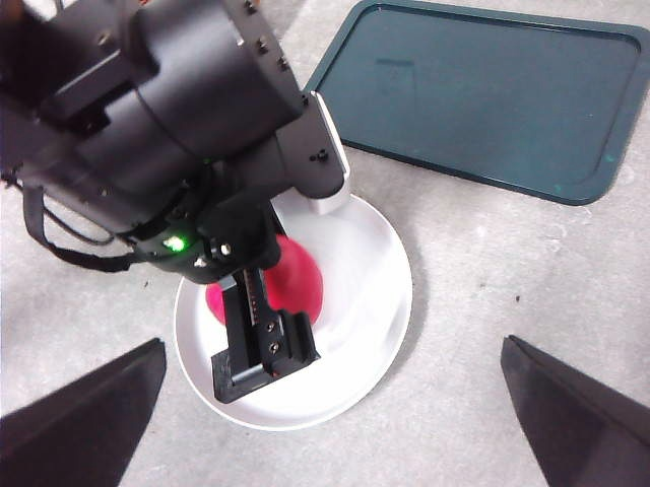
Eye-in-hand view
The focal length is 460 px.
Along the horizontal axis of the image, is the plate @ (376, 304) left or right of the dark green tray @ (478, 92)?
left
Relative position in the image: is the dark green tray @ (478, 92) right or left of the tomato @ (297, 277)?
right
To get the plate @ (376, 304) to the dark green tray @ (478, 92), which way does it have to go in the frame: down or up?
up
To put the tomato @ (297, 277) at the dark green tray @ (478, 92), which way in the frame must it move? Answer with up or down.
up
